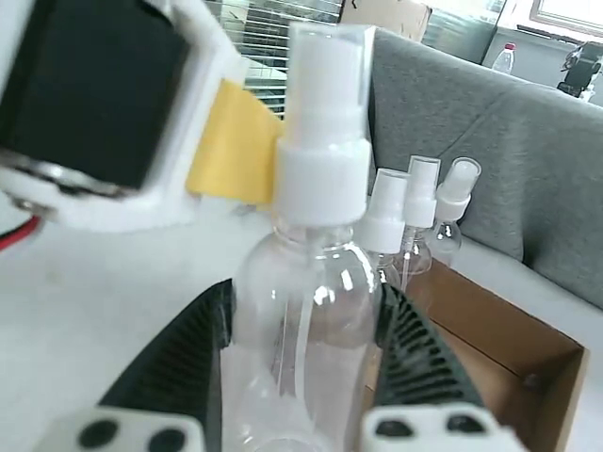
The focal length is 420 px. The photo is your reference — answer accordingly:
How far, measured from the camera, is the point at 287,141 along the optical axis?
0.329 feet

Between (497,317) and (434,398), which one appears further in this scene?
(497,317)

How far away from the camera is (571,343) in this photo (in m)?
0.281

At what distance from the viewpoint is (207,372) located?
0.091 metres

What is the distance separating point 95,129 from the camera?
0.072 meters

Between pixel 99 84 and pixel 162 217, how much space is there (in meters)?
0.027

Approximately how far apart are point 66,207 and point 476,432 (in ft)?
0.263

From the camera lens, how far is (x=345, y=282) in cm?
11.7

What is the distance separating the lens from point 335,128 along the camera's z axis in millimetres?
97

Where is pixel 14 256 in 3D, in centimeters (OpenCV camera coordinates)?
(-20.7, 2.1, 29.9)

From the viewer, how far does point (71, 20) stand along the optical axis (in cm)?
6.5

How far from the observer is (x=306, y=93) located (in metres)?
0.094

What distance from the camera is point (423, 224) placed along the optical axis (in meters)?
0.248

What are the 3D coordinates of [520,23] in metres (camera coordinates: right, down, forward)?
(0.942, -0.907, 1.899)

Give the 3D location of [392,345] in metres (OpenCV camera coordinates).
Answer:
(0.020, 0.028, 0.102)

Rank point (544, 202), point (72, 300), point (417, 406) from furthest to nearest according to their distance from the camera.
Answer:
1. point (544, 202)
2. point (72, 300)
3. point (417, 406)

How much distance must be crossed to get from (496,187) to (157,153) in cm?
40.3

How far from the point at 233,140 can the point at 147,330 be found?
221 mm

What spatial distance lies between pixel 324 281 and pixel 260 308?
2.0 cm

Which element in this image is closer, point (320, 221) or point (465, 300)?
point (320, 221)

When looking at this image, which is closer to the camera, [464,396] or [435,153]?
[464,396]

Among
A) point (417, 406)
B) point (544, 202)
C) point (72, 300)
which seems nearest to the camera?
point (417, 406)
